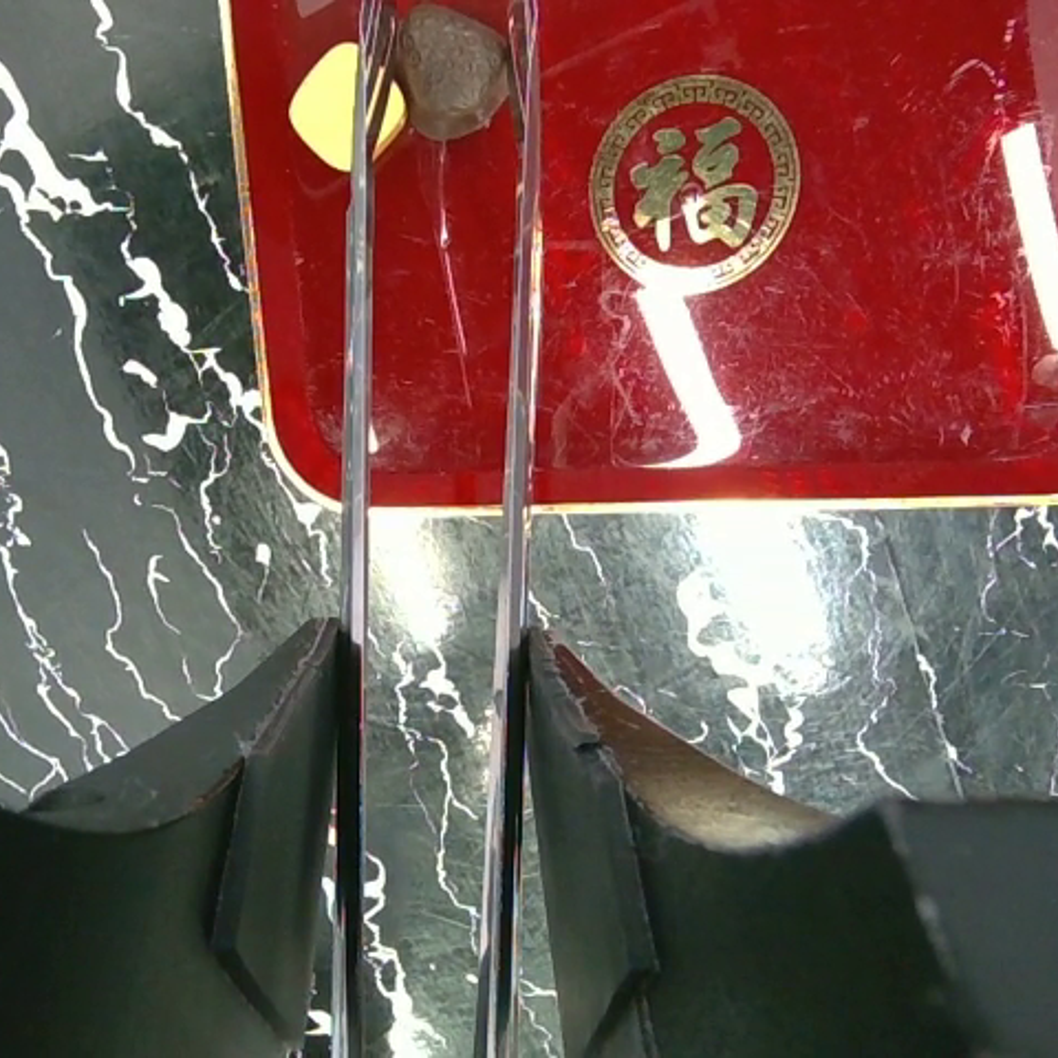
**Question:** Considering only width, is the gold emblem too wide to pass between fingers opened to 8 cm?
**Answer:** no

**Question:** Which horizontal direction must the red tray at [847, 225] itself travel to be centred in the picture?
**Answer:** left

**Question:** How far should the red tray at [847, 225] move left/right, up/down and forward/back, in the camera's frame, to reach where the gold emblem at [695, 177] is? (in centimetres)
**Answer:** left 4.1 cm, up 1.3 cm, forward 0.1 cm

